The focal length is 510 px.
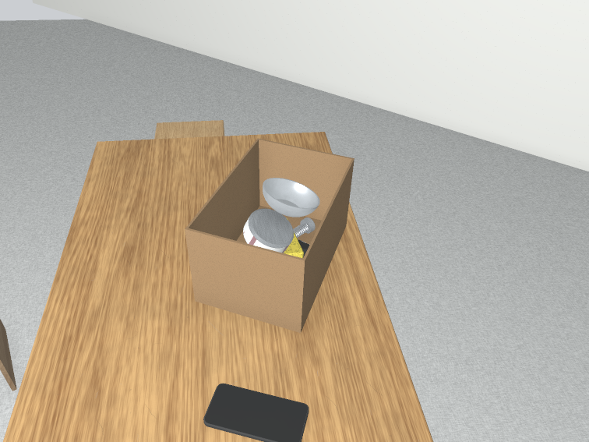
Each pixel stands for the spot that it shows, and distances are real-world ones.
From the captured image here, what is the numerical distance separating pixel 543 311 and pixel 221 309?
5.240ft

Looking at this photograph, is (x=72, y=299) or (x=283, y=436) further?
(x=72, y=299)

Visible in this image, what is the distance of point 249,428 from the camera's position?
2.390ft

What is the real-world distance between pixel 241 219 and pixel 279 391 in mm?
375

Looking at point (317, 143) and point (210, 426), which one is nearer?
point (210, 426)

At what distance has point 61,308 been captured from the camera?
2.940 ft

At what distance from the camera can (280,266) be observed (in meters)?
0.79

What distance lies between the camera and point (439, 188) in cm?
265.6

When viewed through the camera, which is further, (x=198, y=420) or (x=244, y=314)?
(x=244, y=314)

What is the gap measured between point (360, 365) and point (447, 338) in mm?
1207

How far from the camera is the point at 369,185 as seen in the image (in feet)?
8.73

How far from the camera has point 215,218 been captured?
90.7 centimetres

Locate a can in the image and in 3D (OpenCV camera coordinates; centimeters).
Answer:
(268, 230), at (-4.5, 1.6, 87.6)

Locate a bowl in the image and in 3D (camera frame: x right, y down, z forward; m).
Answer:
(290,196), at (-0.008, -0.045, 0.962)

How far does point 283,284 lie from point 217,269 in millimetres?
116

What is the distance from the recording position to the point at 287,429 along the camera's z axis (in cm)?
72.8

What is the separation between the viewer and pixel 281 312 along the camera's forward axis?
85.4cm

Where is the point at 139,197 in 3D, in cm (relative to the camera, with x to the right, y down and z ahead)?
(-34.6, -5.2, 114.6)

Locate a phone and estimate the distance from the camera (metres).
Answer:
(257, 415), 0.743 metres

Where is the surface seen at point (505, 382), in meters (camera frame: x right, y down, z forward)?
(0.729, 0.558, 1.781)
